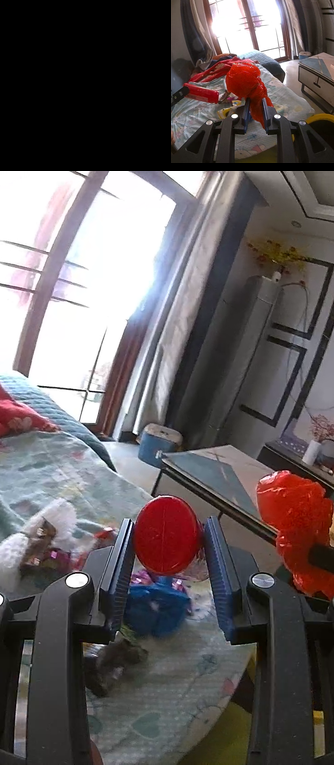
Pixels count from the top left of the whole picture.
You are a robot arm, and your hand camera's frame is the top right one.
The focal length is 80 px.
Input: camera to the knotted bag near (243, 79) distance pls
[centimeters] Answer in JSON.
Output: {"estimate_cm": 11}
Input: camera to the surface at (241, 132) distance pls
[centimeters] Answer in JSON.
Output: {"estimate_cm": 6}
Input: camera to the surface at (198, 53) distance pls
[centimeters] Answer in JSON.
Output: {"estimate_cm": 113}
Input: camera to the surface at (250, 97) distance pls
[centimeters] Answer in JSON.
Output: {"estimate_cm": 12}
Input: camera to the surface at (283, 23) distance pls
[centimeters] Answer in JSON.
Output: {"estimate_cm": 154}
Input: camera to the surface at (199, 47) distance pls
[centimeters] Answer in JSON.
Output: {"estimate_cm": 110}
